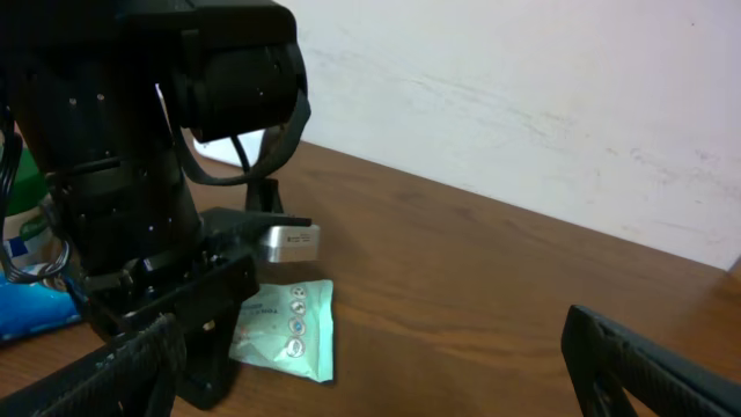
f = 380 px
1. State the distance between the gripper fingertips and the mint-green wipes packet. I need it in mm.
~183 millimetres
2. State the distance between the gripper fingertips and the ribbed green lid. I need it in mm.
~278 millimetres
